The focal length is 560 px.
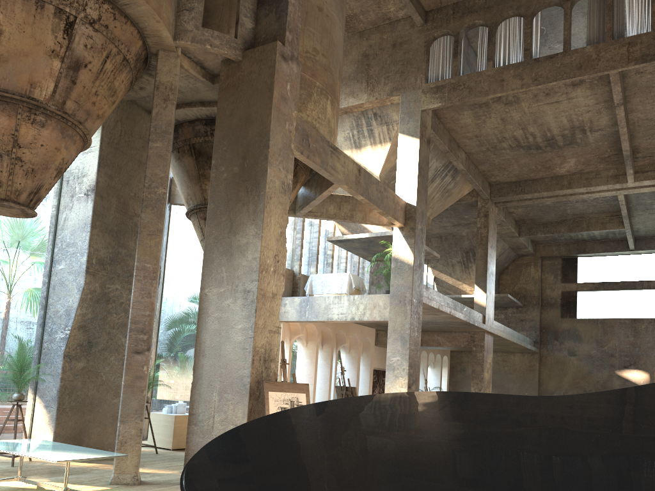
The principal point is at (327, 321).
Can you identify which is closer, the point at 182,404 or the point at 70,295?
the point at 70,295

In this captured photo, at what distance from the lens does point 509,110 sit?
50.7 ft

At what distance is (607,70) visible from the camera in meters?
12.3

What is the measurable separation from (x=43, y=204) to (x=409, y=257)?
39.3 meters

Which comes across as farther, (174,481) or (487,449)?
(174,481)

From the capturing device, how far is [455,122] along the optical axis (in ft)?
53.5

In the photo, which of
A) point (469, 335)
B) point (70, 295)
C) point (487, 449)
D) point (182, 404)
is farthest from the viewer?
point (182, 404)

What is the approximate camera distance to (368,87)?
50.9 ft

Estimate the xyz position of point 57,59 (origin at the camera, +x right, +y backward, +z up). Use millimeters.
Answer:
(-3453, -7200, 3362)

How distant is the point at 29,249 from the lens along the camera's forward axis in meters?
41.3

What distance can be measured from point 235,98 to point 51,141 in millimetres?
2669

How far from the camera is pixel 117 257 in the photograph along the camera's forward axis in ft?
32.8

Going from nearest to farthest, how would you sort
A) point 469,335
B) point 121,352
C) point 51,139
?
point 51,139, point 121,352, point 469,335

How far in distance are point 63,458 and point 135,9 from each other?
583cm

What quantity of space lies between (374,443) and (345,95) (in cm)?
1610

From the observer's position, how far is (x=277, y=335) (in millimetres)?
8160

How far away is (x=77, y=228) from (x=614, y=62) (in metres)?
11.7

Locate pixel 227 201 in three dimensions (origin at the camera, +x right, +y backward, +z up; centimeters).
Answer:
(-148, -830, 178)

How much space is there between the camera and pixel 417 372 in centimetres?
1431

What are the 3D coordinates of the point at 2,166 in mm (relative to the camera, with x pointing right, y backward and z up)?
(-4251, -7347, 2026)

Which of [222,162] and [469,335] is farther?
[469,335]

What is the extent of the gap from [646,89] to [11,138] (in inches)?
558

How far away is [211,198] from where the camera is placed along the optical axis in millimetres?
8477
